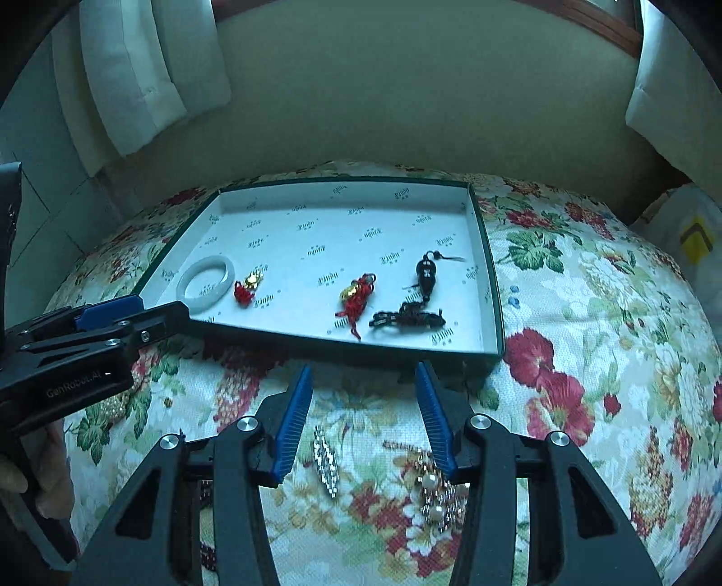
Depth-wise, which is further back, the spot at pixel (433, 518) or the spot at pixel (248, 514)? -> the spot at pixel (433, 518)
From the camera, how far is the spot at pixel (506, 293)? -> 21.7 centimetres
How far into the scene is the spot at pixel (362, 130), counting from the camera? -> 43.5 centimetres
Estimate the distance between the camera and the spot at pixel (283, 384). -> 18.3 centimetres
Compute the depth of the spot at pixel (280, 194) in camera coordinates. -> 32.2 centimetres
